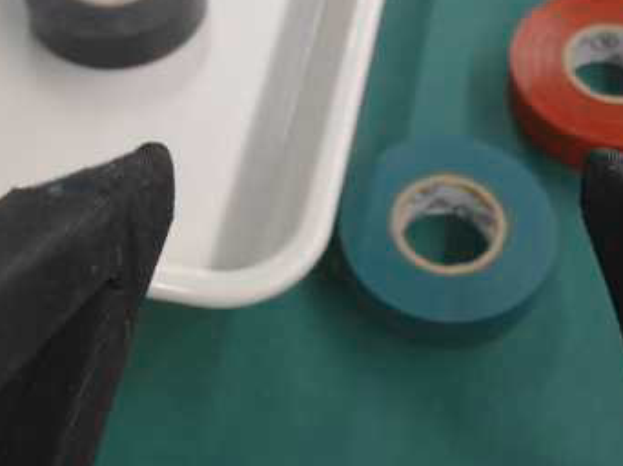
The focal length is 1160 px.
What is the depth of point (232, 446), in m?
0.344
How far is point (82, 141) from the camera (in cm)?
40.5
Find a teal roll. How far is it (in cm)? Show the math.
Location: (472, 293)
Edges: (339, 239), (556, 239)
Apparent span = 556 - 339 = 217 px
Actual span ≈ 6.9 cm
Distance = focal length * actual span / apparent span = 1160 * 6.9 / 217 = 36.9 cm
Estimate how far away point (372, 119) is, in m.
0.417
